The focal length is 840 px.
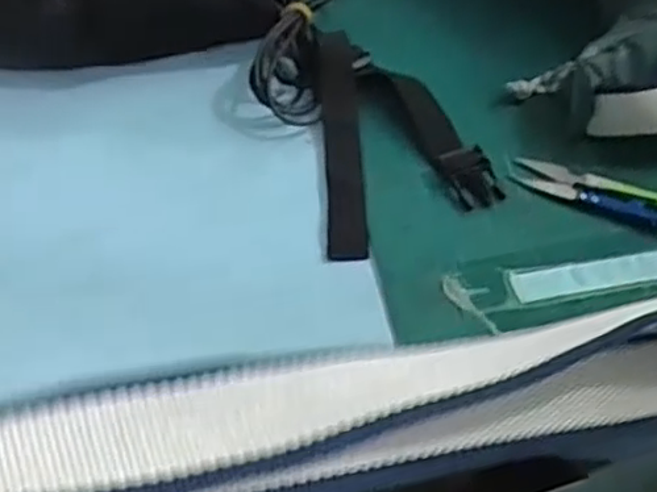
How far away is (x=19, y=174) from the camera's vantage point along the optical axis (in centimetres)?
52.5

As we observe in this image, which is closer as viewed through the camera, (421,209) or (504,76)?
(421,209)

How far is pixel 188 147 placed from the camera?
21.47 inches

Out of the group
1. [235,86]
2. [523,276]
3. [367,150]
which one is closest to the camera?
[523,276]

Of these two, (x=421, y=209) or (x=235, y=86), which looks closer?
(x=421, y=209)

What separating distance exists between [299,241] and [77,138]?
173 millimetres

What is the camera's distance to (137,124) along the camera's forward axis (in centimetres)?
56.0

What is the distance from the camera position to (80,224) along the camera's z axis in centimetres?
50.9

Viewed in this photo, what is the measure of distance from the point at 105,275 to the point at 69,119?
13.2 centimetres

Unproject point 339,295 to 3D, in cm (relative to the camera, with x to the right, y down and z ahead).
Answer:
(0.6, 2.7, 46.4)

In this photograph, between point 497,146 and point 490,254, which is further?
point 497,146

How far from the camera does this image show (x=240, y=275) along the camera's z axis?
0.485 meters

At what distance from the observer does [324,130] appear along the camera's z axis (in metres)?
0.536

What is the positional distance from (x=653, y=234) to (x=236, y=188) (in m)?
0.251

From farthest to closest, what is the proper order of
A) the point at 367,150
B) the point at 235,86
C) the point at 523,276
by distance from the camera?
the point at 235,86, the point at 367,150, the point at 523,276

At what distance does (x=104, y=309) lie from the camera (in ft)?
1.562

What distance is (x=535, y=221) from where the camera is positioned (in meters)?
0.485

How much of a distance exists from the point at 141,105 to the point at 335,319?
0.221 m

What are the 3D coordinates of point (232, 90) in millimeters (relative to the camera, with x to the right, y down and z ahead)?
(-66, -107, 577)

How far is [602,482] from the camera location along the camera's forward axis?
1.179 ft

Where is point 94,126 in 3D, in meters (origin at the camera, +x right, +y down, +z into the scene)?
(-0.155, -0.079, 0.559)

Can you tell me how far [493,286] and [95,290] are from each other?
8.85 inches

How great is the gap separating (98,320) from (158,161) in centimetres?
11.9
